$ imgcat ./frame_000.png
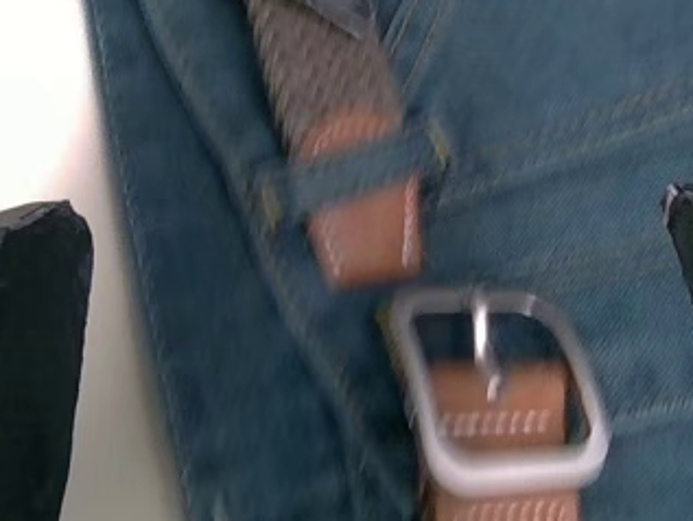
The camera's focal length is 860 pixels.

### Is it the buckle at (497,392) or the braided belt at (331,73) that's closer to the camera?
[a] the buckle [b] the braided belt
[a] the buckle

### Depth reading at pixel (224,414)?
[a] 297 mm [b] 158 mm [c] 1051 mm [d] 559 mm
[b] 158 mm

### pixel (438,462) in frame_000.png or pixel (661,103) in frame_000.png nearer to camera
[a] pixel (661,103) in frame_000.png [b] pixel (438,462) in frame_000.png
[b] pixel (438,462) in frame_000.png

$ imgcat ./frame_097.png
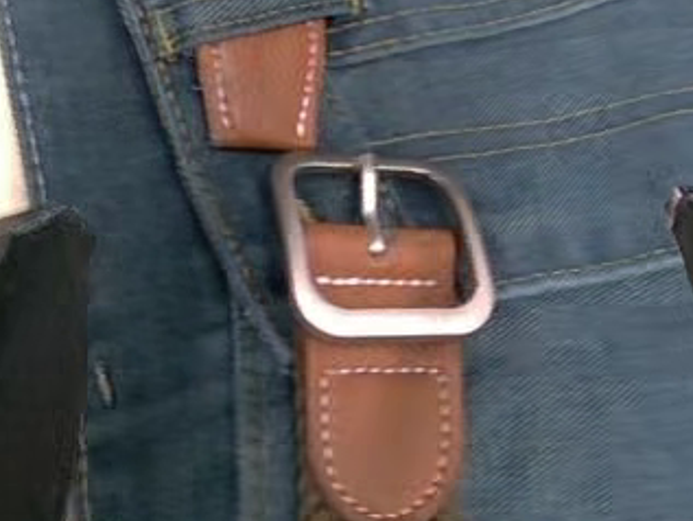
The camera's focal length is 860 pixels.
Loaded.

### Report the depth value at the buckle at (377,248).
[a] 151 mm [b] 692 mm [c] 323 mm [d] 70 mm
[a] 151 mm

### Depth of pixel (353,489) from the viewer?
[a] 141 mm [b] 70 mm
[a] 141 mm

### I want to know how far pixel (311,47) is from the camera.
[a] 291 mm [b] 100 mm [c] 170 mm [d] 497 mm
[c] 170 mm

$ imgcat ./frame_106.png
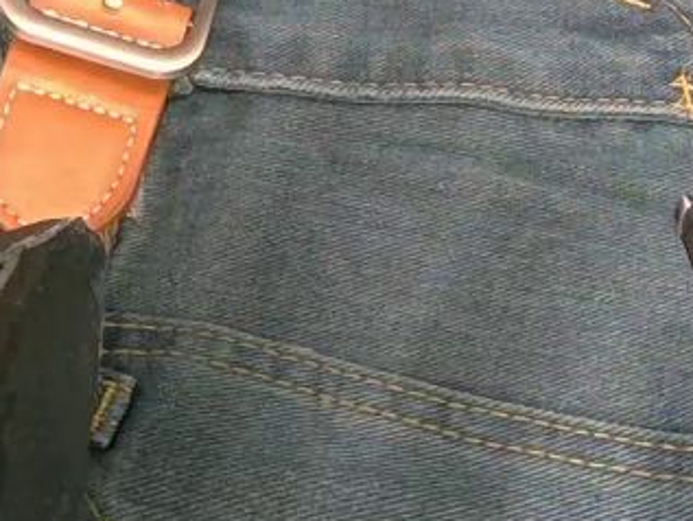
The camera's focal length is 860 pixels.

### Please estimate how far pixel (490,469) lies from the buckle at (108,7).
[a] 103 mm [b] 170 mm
[a] 103 mm

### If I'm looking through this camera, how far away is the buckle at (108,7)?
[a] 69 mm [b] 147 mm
[b] 147 mm

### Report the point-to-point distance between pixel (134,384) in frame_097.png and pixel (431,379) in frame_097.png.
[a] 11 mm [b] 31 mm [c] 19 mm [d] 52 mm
[d] 52 mm

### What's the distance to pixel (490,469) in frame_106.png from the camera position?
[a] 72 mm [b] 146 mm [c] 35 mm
[b] 146 mm

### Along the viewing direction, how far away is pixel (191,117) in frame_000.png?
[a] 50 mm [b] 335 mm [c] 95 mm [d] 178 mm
[d] 178 mm

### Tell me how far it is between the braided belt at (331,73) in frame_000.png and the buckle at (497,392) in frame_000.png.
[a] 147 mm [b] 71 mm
[b] 71 mm

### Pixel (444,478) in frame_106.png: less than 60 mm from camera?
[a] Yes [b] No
[b] No

